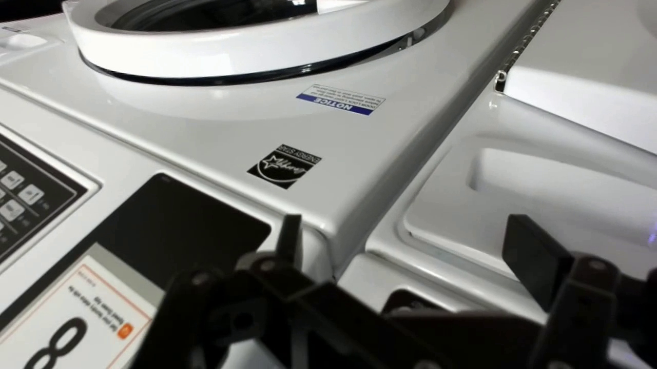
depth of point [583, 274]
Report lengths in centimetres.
11.2

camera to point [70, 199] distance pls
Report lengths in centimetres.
25.6

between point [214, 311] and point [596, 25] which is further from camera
point [596, 25]

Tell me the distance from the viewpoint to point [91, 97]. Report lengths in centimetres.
36.7

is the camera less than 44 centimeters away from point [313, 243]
yes

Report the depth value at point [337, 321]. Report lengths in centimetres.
8.6

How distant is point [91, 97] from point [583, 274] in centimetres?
41.6

